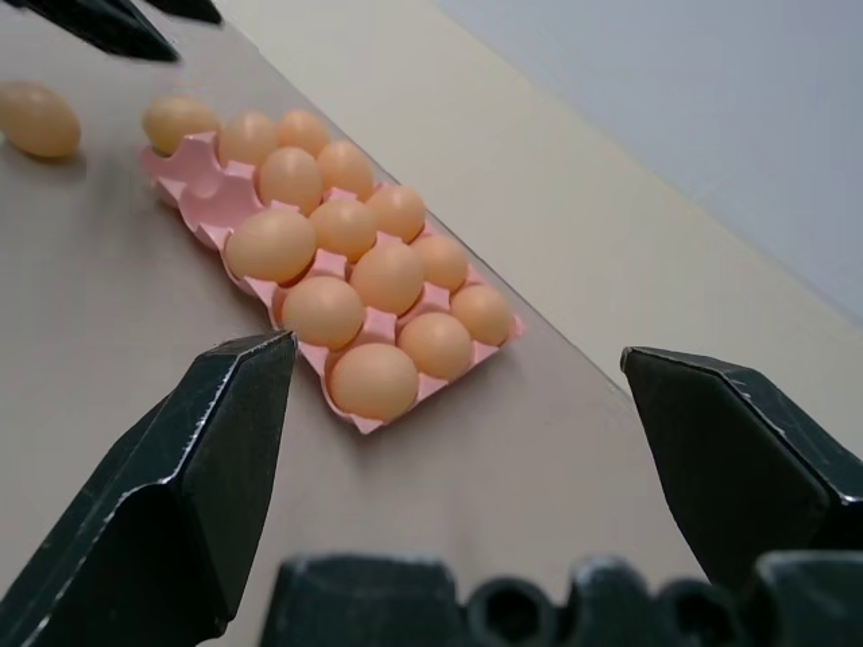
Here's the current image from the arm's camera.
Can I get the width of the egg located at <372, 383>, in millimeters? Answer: I'd estimate 42 mm.
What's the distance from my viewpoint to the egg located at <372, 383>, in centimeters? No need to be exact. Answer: 25 cm.
